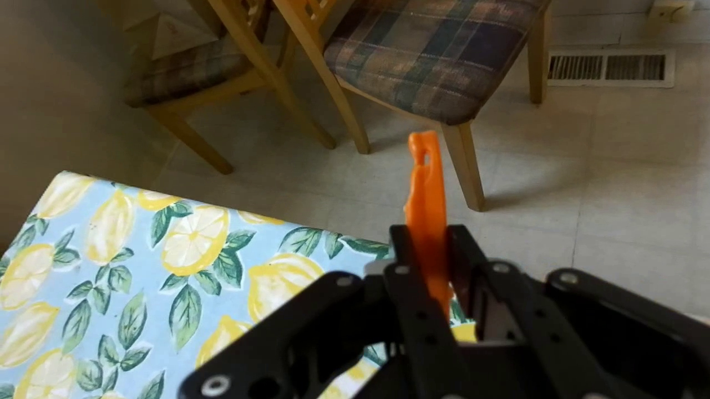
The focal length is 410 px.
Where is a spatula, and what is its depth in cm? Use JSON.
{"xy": [427, 188], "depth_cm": 16.7}
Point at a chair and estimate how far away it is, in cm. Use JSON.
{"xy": [437, 56], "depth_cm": 80.3}
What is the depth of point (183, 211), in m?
0.425
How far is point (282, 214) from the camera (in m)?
1.340
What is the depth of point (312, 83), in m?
1.559
